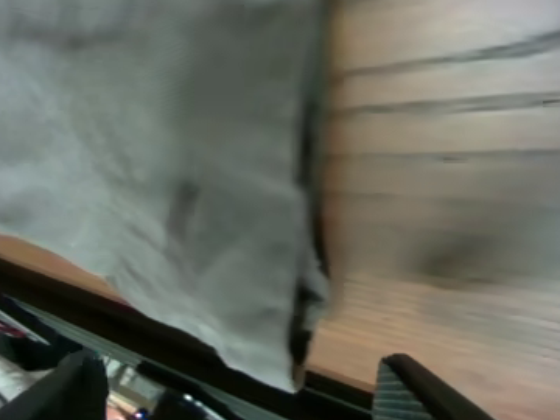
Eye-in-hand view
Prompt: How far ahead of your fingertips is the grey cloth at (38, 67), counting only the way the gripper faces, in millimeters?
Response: 22 mm

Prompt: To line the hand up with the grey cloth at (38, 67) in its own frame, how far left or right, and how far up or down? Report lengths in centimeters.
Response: Left by 3.7 cm, up by 5.4 cm

